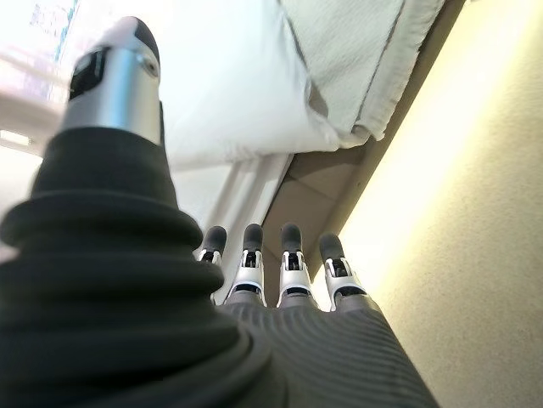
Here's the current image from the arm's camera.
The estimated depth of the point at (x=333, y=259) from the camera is 15.0 cm.
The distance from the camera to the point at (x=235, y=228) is 72.5 cm.
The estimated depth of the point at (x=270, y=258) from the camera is 70.5 cm.
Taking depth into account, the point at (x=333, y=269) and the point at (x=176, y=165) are 81.8 cm apart.
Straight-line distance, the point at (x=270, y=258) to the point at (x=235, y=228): 13.2 cm.
